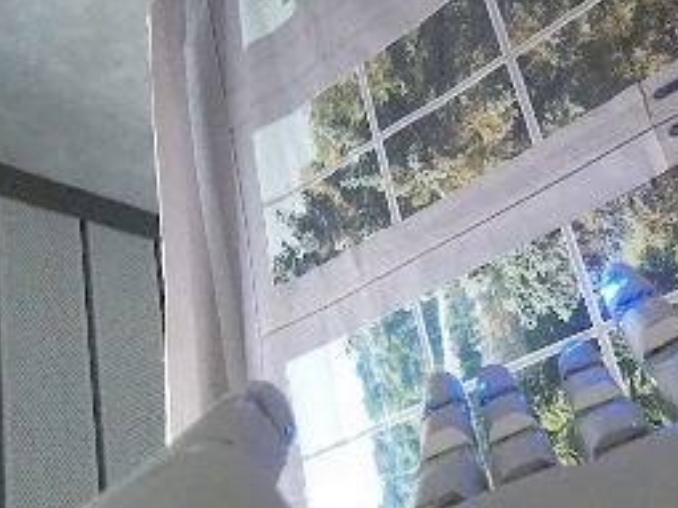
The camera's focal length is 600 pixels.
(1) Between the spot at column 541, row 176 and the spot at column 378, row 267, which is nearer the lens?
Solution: The spot at column 541, row 176
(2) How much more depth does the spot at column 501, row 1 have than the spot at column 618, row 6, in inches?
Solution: 4.1 in
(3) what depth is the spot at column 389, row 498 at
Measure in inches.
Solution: 25.6 in
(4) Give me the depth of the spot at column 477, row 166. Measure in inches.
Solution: 27.4 in
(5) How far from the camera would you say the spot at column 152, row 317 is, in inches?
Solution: 66.0 in
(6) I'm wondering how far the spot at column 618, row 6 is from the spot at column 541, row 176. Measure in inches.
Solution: 7.6 in
